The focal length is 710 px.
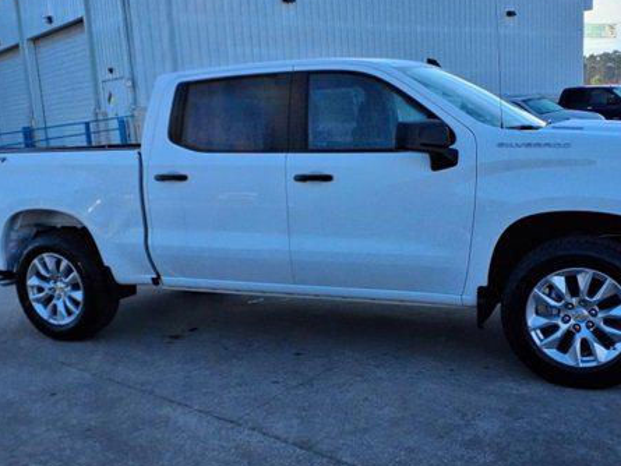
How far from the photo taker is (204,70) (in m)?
5.07

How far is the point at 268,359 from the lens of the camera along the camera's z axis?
190 inches

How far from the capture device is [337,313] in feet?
19.1

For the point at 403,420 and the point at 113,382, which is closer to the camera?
the point at 403,420

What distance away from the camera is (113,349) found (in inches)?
208

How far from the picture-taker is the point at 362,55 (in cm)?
2297

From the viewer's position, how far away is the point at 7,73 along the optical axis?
30.1 m

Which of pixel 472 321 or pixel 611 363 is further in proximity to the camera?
pixel 472 321

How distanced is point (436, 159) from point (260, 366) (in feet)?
5.87

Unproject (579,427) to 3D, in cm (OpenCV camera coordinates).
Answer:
(136, 98, 349)

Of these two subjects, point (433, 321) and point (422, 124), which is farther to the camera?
point (433, 321)

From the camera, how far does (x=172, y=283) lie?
202 inches

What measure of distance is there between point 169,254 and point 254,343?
0.89 m

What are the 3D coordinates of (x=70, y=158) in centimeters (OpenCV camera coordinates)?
(-173, -54, 525)

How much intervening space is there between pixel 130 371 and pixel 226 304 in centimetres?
165

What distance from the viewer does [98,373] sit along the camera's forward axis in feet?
15.7

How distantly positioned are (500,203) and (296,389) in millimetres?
1626

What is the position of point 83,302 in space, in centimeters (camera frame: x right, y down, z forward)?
(-168, 51, 536)

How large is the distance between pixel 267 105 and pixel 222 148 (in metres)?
0.42

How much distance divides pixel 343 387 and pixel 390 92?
181 cm

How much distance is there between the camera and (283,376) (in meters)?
4.48

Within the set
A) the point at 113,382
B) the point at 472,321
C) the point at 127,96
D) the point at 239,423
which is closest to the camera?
the point at 239,423

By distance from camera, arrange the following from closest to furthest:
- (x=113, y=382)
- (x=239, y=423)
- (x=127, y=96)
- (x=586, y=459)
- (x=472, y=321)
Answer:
(x=586, y=459) → (x=239, y=423) → (x=113, y=382) → (x=472, y=321) → (x=127, y=96)
